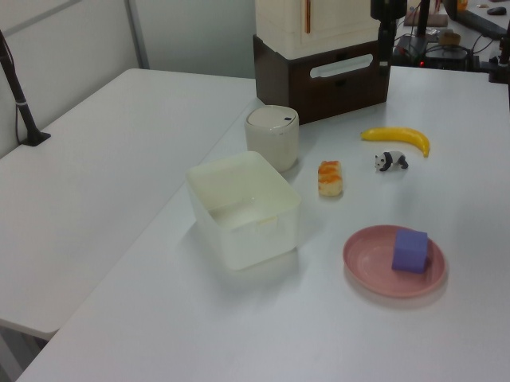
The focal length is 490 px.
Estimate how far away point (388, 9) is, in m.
0.988
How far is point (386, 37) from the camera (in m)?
0.994
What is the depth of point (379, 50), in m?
1.009
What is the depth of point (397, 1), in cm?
97.8
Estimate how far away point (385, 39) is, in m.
0.995
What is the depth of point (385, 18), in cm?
100.0
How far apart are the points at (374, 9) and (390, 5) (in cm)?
3.7
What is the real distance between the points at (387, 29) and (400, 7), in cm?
4.8
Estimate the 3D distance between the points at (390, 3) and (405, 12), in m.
0.043
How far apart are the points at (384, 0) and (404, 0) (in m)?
0.041
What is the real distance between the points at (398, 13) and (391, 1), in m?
0.030
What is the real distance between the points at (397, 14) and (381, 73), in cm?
12.4
